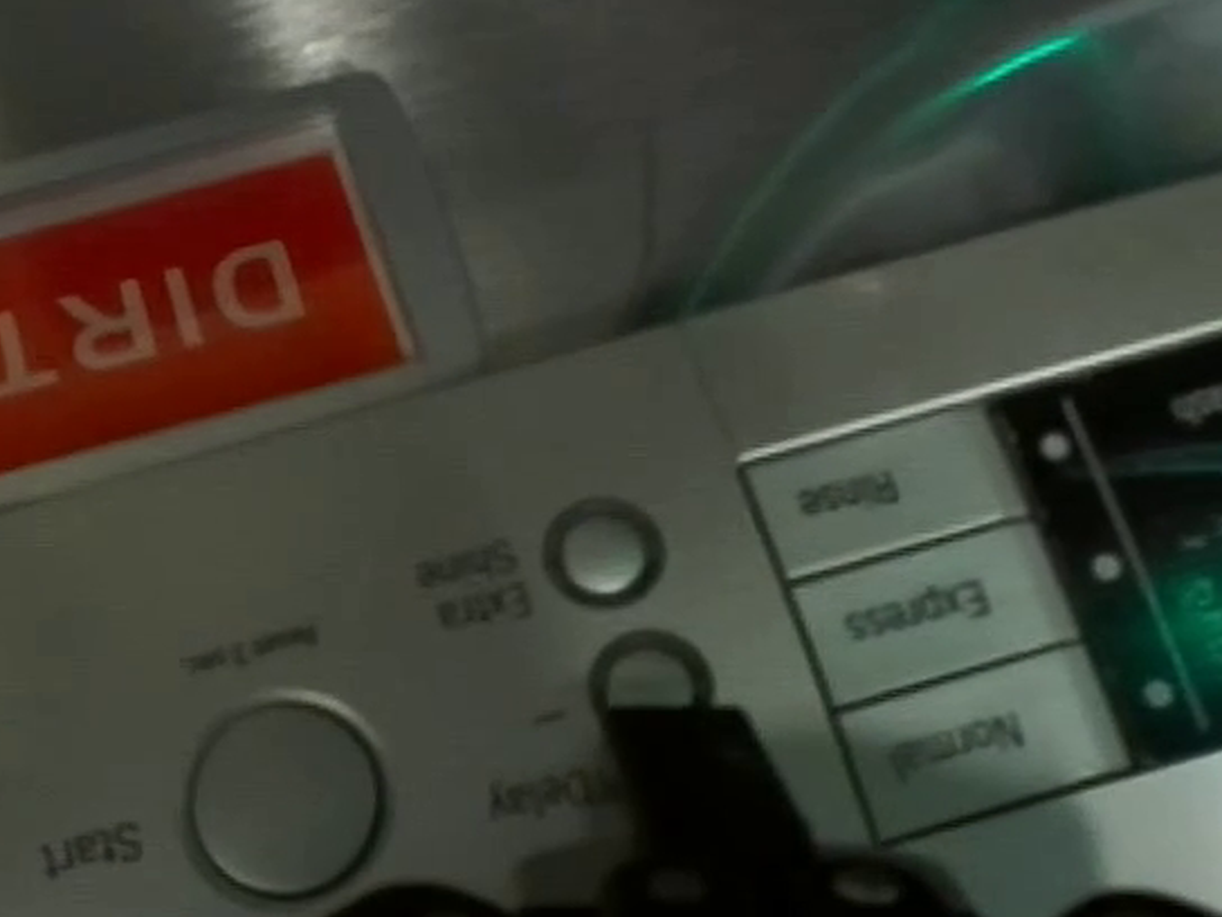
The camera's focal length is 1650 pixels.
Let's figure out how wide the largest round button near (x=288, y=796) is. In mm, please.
22

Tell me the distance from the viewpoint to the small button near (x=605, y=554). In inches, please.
7.3

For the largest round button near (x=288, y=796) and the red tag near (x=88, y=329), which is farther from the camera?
red tag

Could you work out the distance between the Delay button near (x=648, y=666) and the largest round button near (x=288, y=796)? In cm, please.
4.2

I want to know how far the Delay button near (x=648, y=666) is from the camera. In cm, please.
18.0

